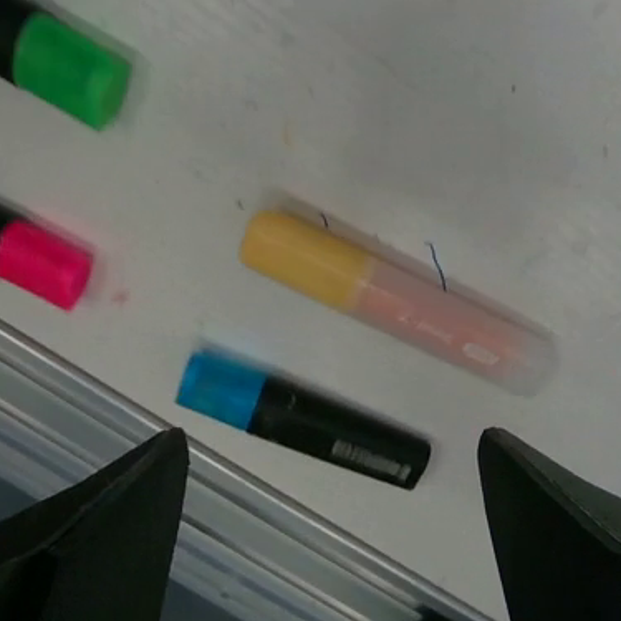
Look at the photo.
For the blue cap near 219,388, the width is thirty-two millimetres.
The segment joining the blue cap near 219,388 and the small red cap near 35,257 has a length of eighty-seven millimetres.
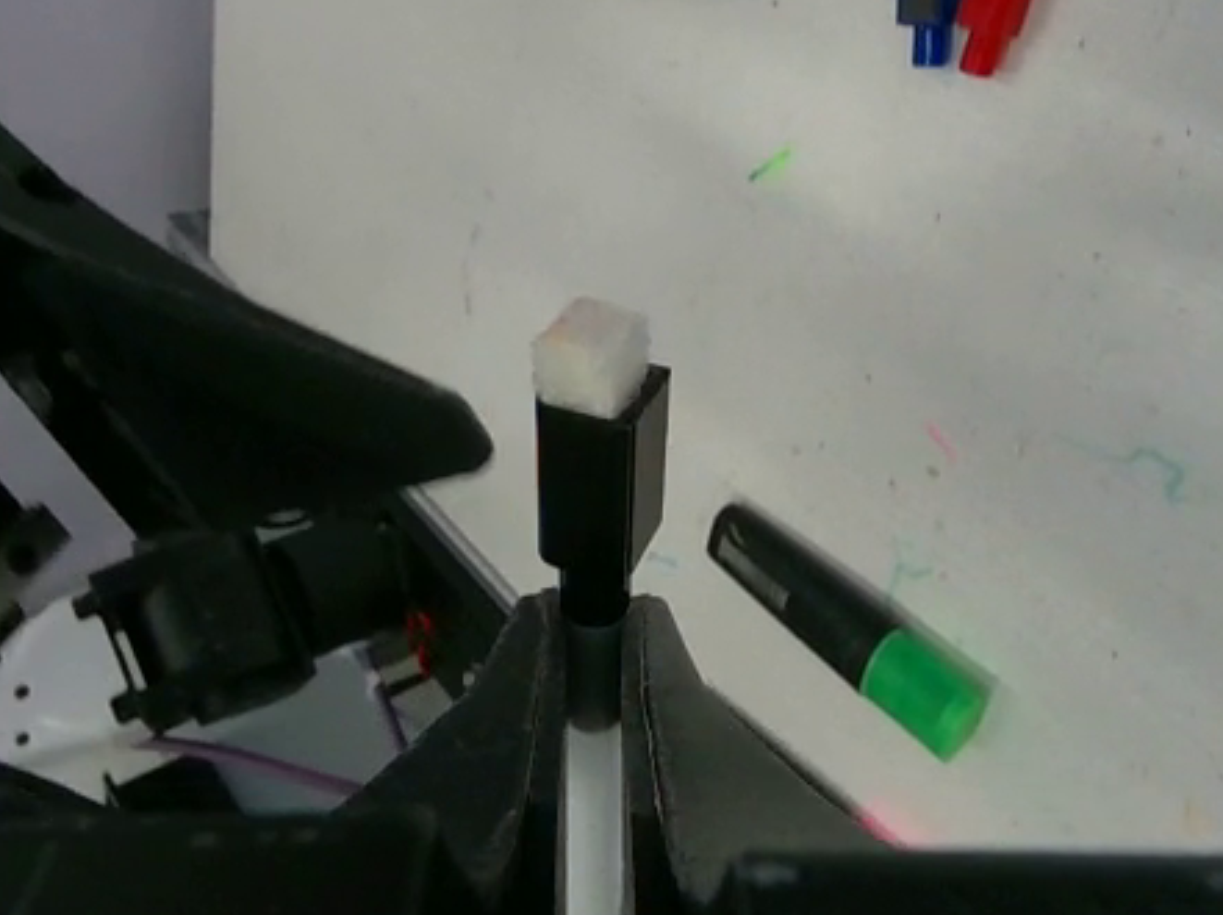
For the pen cap near 913,677, the width is thirty-four millimetres.
